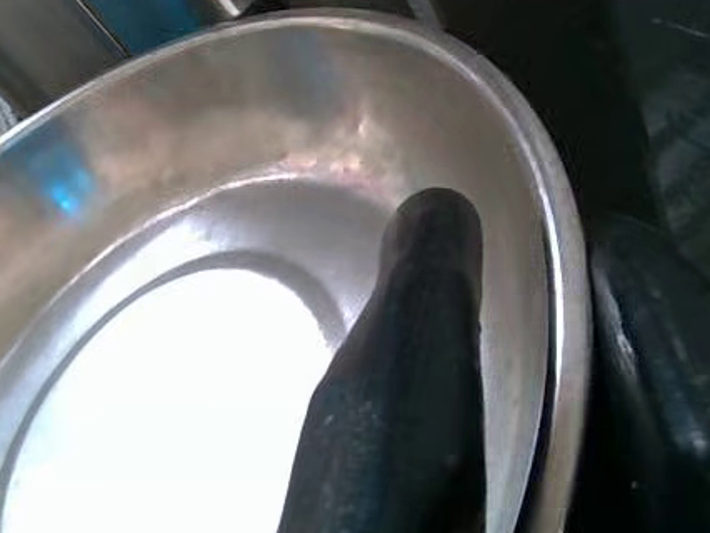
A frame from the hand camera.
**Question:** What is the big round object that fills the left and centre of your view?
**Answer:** It is a shiny metal dish or pan with a raised rim.

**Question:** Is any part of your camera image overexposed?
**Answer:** Yes, the area at the lower left is blown out to pure white.

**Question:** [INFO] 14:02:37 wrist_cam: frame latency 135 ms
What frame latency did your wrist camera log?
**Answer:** 135 ms

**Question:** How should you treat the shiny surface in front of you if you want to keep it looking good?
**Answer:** Touch it gently and avoid scraping it, since polished metal can scratch.

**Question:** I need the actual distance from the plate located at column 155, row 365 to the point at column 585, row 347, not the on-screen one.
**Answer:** 12.0 centimeters.

